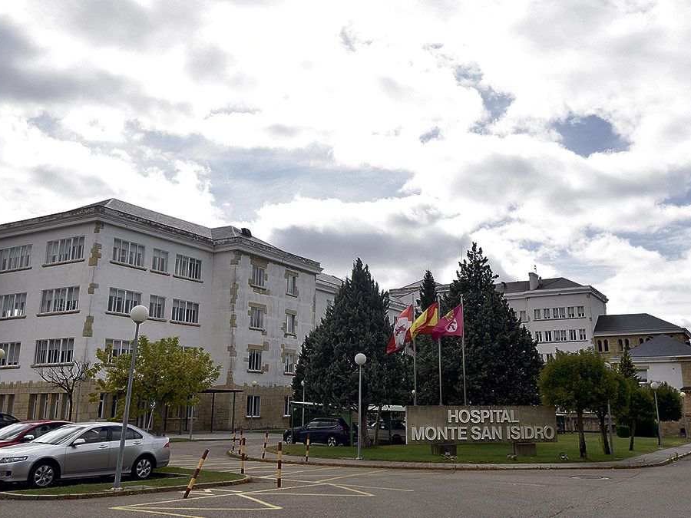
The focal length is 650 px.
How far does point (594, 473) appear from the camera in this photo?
2319cm

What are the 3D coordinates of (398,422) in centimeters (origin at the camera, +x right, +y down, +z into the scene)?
(330, 1006, 4009)

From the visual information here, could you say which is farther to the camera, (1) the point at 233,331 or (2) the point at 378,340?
(1) the point at 233,331

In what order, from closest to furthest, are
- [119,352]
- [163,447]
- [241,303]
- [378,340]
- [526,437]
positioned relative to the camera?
[163,447], [526,437], [378,340], [119,352], [241,303]

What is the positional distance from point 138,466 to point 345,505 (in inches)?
295

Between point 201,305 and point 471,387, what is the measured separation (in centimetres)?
2523

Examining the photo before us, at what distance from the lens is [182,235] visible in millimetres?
52575

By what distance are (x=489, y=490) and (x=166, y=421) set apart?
37.4m

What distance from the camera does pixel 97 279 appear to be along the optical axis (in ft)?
150

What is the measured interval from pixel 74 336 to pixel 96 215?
27.3ft

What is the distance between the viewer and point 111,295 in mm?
46727

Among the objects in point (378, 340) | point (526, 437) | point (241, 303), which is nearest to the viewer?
point (526, 437)

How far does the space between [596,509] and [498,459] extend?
563 inches

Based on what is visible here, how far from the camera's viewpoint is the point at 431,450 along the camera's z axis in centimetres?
3120

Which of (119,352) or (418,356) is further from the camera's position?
(119,352)

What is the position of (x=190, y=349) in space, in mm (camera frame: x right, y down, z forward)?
(-8936, 5241, 38501)

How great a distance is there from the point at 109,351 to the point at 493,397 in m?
22.0

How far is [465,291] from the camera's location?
41.6m

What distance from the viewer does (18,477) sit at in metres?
16.4

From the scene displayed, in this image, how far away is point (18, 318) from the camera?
48295mm

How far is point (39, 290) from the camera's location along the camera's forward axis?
47873mm

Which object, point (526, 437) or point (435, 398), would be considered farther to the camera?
point (435, 398)

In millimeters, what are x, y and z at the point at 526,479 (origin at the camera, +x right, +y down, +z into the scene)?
(5831, 7110, 20762)
